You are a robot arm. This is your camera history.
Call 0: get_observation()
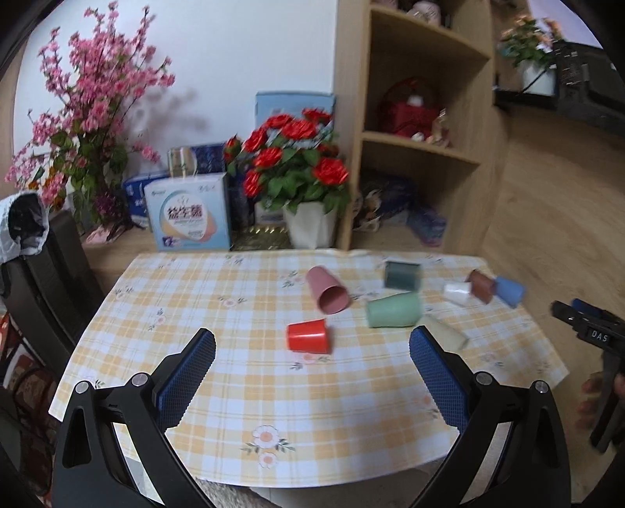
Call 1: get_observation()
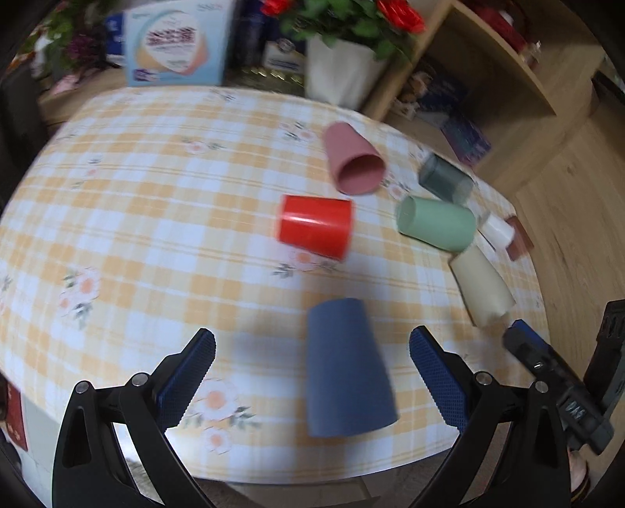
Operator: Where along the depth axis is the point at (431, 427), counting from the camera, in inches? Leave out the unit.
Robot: 8.0
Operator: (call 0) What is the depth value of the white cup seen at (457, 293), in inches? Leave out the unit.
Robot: 20.4
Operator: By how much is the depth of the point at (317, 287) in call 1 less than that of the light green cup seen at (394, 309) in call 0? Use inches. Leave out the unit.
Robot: 8.0
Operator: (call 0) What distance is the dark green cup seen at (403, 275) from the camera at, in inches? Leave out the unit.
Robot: 22.1
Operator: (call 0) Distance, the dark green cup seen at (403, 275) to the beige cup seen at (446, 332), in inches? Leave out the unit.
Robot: 8.1
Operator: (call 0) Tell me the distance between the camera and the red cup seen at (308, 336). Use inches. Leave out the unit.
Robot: 15.3
